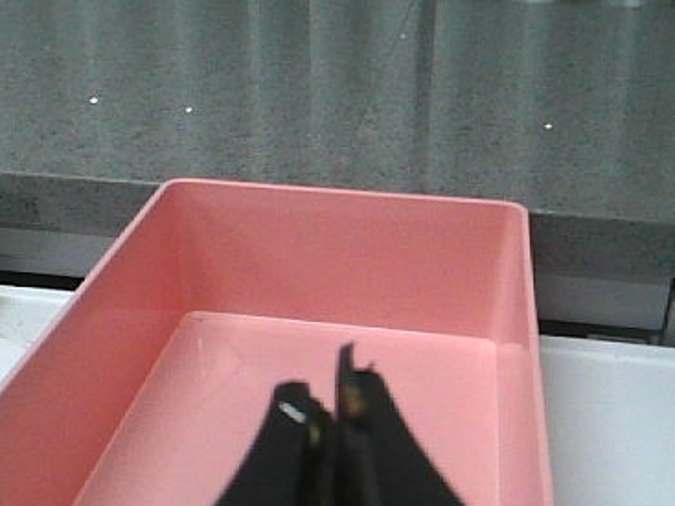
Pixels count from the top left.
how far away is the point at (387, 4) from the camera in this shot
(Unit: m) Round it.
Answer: The point at (387, 4) sits about 1.10 m away.
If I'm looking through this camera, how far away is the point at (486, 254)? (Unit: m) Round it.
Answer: Estimated at 0.59 m.
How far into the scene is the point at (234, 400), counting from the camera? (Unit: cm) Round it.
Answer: I'd estimate 55 cm.
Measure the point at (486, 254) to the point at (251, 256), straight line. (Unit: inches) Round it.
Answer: I get 6 in.
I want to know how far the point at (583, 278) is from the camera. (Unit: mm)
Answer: About 618 mm.
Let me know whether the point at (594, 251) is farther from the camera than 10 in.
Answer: Yes
